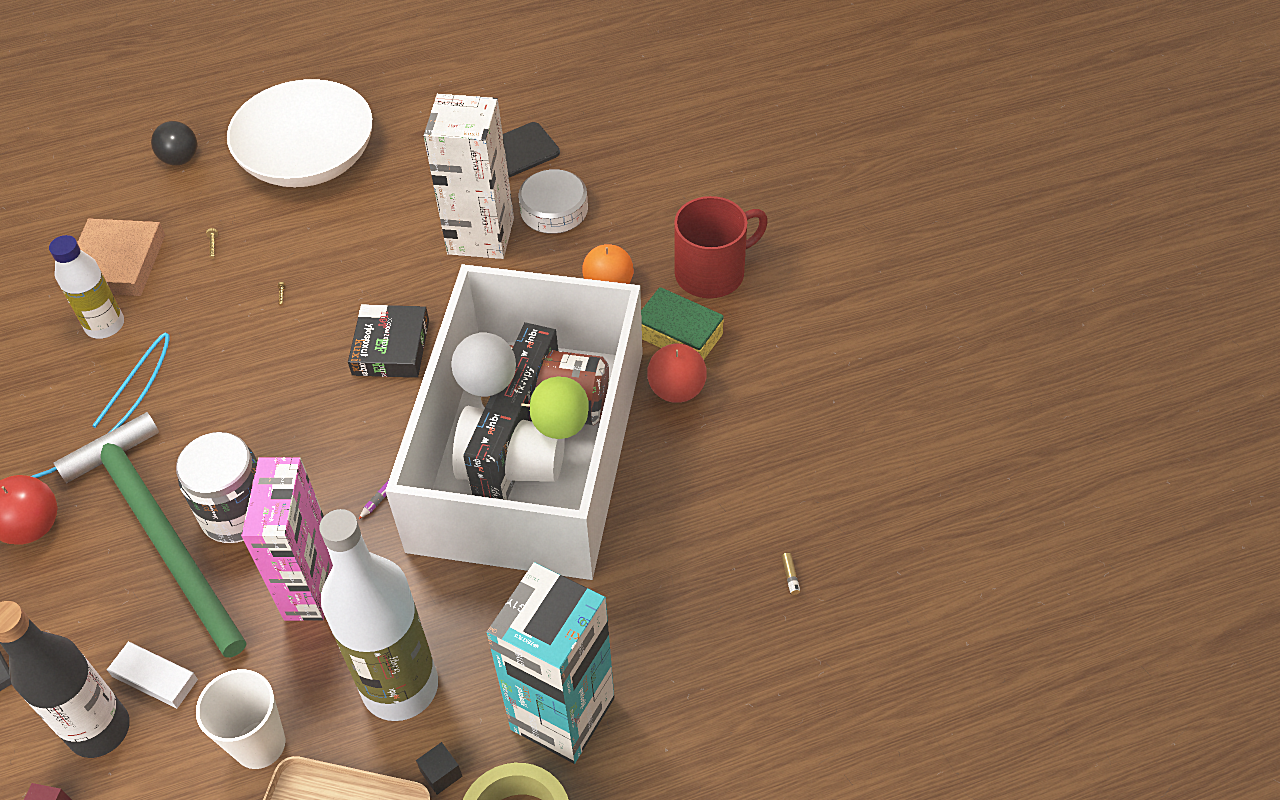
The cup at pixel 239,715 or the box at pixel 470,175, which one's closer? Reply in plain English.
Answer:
Between the box at pixel 470,175 and the cup at pixel 239,715, the lens is nearest to the cup.
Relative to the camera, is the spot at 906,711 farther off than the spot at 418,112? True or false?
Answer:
False
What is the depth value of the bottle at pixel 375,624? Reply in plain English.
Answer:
Looking through the camera, the bottle at pixel 375,624 is about 1.16 m away.
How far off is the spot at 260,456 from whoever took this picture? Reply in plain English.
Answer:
In camera coordinates, the spot at 260,456 has a depth of 1.50 m.
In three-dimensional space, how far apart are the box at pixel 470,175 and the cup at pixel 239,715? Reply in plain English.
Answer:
The cup at pixel 239,715 lies at a distance from the box at pixel 470,175 of about 0.64 m.
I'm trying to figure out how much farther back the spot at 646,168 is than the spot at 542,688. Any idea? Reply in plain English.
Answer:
The spot at 646,168 is more remote from the camera than the spot at 542,688 by 0.58 m.
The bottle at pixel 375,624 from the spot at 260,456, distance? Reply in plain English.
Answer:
The bottle at pixel 375,624 and the spot at 260,456 sit about 0.41 m from each other.
